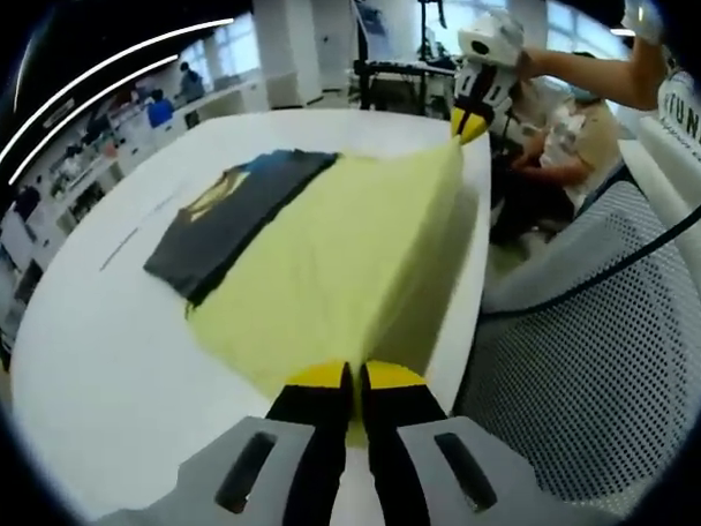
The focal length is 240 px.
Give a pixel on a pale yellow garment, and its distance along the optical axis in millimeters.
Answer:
[344,263], 240 millimeters

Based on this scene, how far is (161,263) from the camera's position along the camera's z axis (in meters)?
0.276

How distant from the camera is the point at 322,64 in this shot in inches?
134.81

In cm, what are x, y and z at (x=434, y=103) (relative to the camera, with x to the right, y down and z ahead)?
(78.6, -150.7, 186.0)

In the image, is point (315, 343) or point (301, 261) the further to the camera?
point (301, 261)

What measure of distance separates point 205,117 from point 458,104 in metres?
3.543

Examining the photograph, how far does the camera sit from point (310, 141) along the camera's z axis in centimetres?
47.3

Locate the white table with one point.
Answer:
(103, 367)

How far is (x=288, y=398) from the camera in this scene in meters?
0.079

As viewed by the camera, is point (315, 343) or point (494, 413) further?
point (315, 343)

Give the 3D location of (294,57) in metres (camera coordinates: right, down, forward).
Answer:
(-0.881, -3.169, 2.714)

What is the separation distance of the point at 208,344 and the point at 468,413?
232mm

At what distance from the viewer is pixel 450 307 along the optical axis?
0.658 feet

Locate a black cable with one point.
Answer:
(620, 265)

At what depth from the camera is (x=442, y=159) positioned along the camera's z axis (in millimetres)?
249

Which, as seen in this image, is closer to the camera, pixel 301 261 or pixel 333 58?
pixel 301 261

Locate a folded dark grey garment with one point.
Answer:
(234, 211)

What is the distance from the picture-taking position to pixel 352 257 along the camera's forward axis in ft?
0.801

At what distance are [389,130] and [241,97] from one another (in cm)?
268.1

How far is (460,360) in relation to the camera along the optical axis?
16.9cm

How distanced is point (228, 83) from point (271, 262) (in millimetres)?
4421
